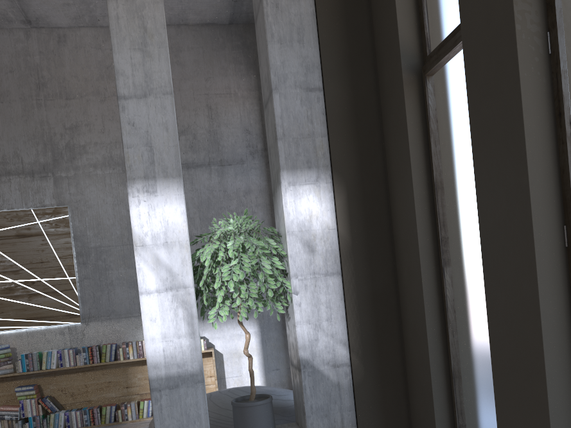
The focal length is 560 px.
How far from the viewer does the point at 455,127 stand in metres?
3.83

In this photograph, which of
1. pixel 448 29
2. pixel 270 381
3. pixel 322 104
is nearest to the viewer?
pixel 448 29

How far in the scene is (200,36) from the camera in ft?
26.3

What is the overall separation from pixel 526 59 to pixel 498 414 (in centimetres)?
186

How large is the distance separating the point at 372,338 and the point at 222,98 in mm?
4637

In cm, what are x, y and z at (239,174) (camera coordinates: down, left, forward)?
(-53, 62, 785)

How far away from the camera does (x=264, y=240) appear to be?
4.59 metres

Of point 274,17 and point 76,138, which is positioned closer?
point 274,17

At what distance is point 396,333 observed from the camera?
441 centimetres

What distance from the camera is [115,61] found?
4.35 m

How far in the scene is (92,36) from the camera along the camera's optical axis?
306 inches

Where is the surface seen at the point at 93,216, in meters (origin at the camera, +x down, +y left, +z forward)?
(0.04, 2.50, 7.46)

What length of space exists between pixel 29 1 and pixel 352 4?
4.28 meters

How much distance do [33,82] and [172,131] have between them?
13.6 ft

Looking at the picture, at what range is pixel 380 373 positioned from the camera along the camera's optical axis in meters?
4.35

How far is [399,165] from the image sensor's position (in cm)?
428

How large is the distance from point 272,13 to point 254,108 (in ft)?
11.3

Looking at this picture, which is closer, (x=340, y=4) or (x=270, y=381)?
(x=340, y=4)

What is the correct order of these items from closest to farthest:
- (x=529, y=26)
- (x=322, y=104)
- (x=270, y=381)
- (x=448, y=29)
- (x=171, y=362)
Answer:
1. (x=529, y=26)
2. (x=448, y=29)
3. (x=171, y=362)
4. (x=322, y=104)
5. (x=270, y=381)

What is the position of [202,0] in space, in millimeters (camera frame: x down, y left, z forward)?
(-2585, 1022, 7423)

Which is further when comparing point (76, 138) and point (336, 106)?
point (76, 138)

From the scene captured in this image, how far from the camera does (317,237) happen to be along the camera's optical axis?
4415 mm

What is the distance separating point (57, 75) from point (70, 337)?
11.1ft
